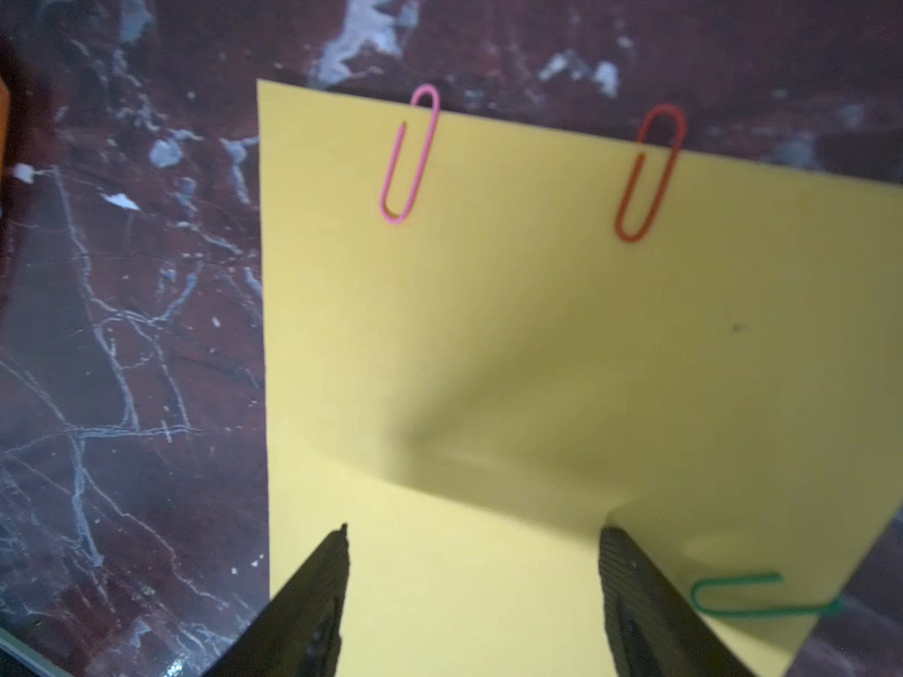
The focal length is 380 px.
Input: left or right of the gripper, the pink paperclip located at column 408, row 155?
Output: Confirmed: left.
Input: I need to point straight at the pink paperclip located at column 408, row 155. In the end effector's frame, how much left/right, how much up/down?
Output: The gripper should go 1.5 centimetres left and 8.3 centimetres up.
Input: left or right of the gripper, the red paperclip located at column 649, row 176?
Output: Confirmed: right.
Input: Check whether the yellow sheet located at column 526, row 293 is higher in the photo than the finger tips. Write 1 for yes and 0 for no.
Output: 1.
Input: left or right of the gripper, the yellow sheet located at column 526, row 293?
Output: Confirmed: right.
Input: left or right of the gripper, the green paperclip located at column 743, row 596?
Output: Confirmed: right.
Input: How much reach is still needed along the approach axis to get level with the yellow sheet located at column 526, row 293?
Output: Still 1.8 centimetres.
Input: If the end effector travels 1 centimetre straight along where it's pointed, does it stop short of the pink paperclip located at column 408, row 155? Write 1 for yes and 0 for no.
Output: 1
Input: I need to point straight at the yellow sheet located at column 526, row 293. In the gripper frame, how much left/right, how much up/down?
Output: To center the yellow sheet located at column 526, row 293 on the tool axis, the gripper moves 1.2 centimetres right and 5.7 centimetres up.
